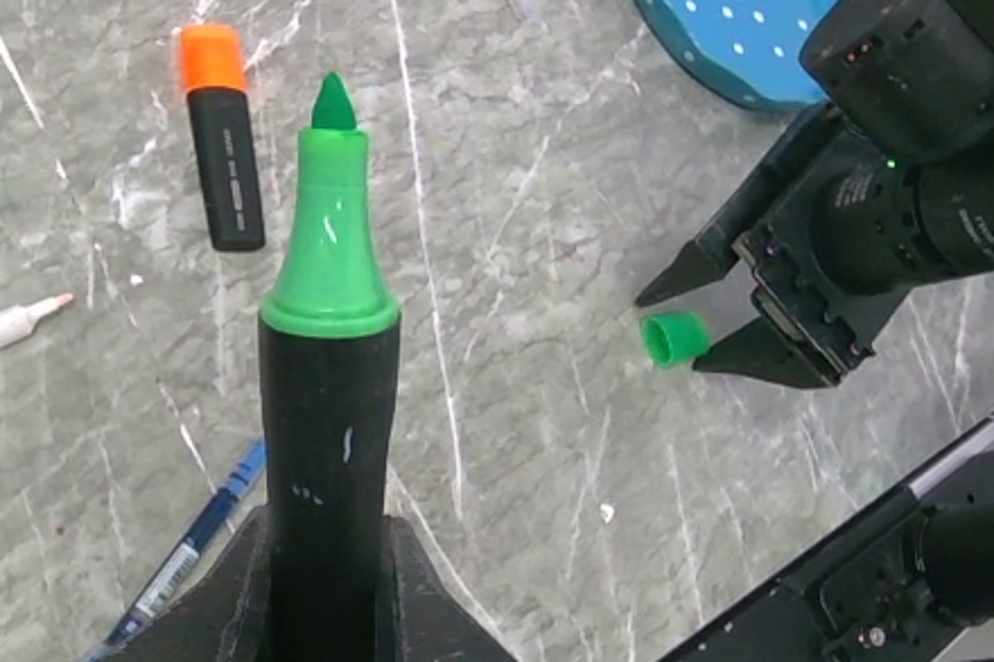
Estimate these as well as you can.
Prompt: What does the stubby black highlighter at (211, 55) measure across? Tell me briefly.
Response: Best guess: 2.5 centimeters.

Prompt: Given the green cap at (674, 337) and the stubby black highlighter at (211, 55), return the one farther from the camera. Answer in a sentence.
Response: The green cap is farther.

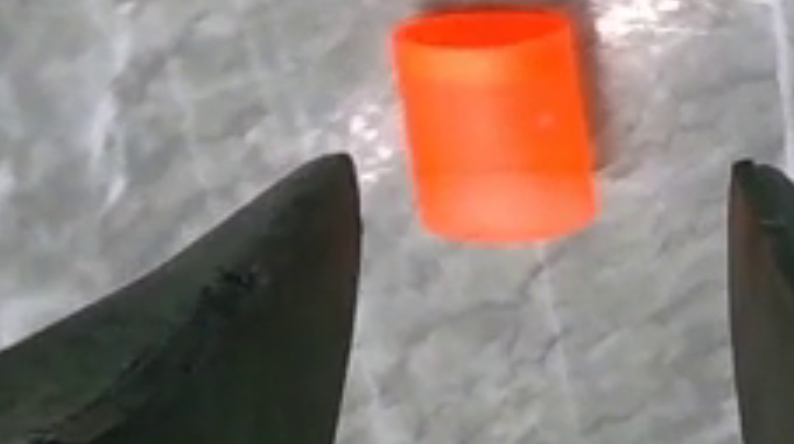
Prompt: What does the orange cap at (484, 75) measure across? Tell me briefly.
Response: Best guess: 2.6 centimeters.

